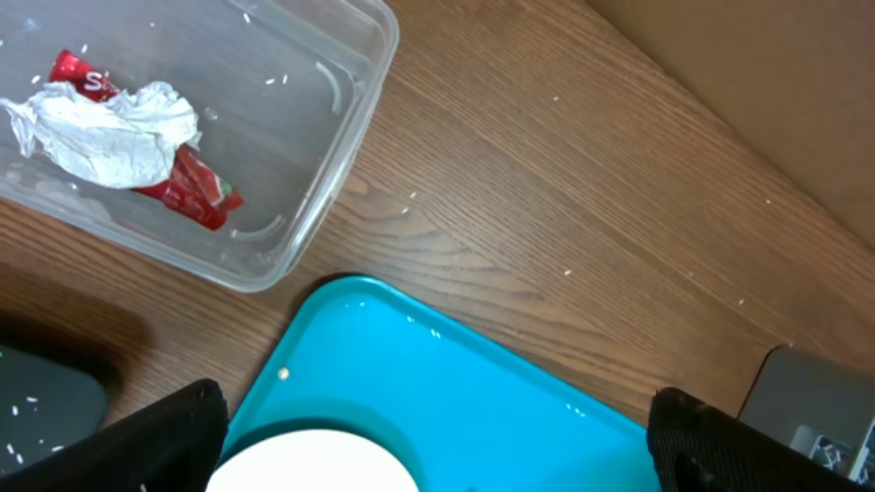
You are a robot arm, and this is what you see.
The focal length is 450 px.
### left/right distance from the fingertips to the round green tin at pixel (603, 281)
No round green tin in view.

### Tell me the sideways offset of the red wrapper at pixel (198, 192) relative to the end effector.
Left: 162mm.

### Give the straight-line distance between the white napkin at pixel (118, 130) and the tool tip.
~276mm.

